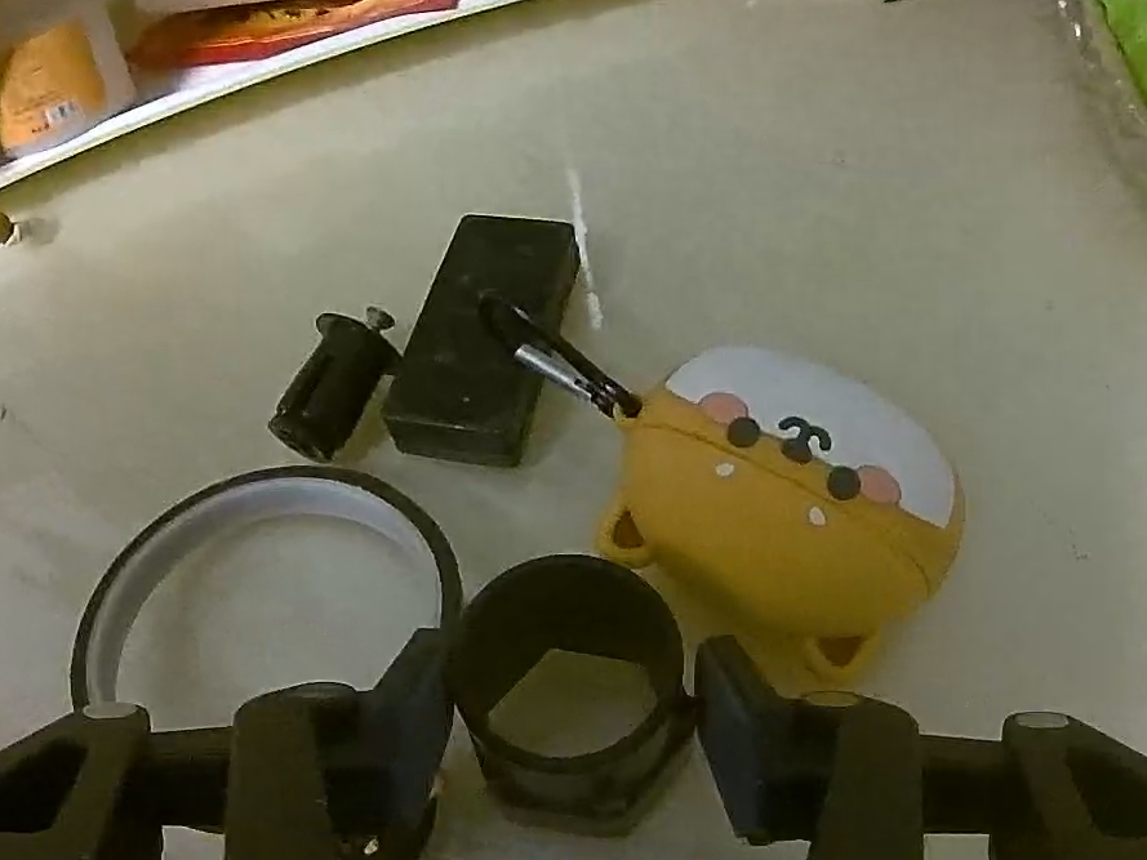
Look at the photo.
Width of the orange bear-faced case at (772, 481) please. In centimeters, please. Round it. Measured across, the orange bear-faced case at (772, 481) comes to 5 cm.
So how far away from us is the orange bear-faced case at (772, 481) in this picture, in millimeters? Measured from the camera, the orange bear-faced case at (772, 481) is 174 mm away.
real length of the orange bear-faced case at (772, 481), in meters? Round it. The estimated length of the orange bear-faced case at (772, 481) is 0.07 m.
